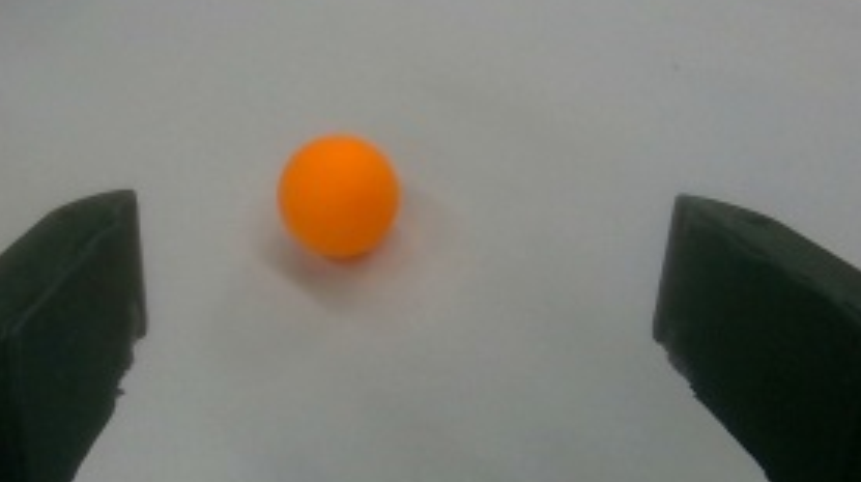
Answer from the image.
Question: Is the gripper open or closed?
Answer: Wide open

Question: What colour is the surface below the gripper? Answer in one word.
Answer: Grey

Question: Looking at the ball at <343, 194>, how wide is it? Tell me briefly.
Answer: Probably around 0.041 metres.

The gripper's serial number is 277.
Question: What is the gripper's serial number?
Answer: 277

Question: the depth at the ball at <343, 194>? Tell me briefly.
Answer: Maybe 0.214 metres.

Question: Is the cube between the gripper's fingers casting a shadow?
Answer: The thing casting a shadow between the fingers is a round ball, not a cube.

